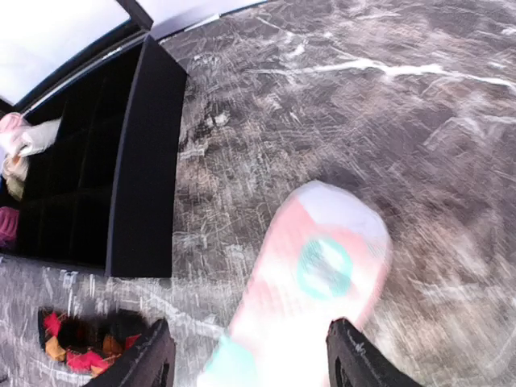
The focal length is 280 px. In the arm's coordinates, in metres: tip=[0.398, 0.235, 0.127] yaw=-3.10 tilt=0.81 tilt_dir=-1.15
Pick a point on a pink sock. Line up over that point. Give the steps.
Pink sock: at (314, 275)
Going straight down, the gripper lands at: (305, 304)
Gap right in the image ≈ 0.008 m
Gap up in the image ≈ 0.022 m
Image right, in the arm's axes = (cos(yaw), sin(yaw)) = (cos(-3.10), sin(-3.10)) = (-0.999, -0.042)
Image up, in the arm's axes = (-sin(yaw), cos(yaw)) = (0.042, -0.999)
Move = gap right × image right + gap up × image up = 0.008 × (-0.999, -0.042) + 0.022 × (0.042, -0.999) = (-0.007, -0.022) m
New position = tip + move = (0.398, 0.235) + (-0.007, -0.022) = (0.391, 0.213) m
Distance to move = √((-0.007)² + (-0.022)²) = 0.023 m
Lined up before the move (within 0.02 m)? 0.023 ≥ 0.02, so no
